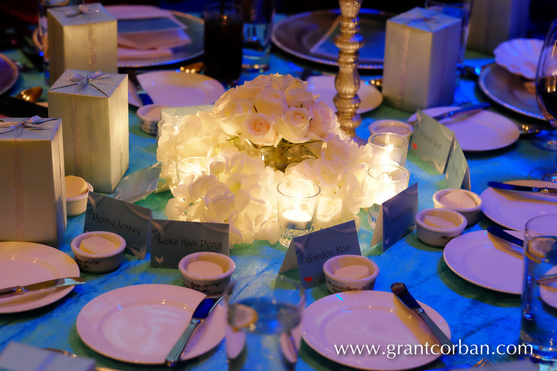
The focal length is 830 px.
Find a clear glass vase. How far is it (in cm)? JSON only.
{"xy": [280, 152], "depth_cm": 106.8}
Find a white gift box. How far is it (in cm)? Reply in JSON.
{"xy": [93, 125], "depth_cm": 109.9}
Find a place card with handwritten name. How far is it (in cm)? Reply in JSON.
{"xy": [319, 251], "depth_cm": 95.4}
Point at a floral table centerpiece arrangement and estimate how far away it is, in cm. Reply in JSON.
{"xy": [249, 172], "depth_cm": 100.5}
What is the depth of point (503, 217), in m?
1.079
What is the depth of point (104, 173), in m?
1.126
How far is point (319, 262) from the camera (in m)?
0.953
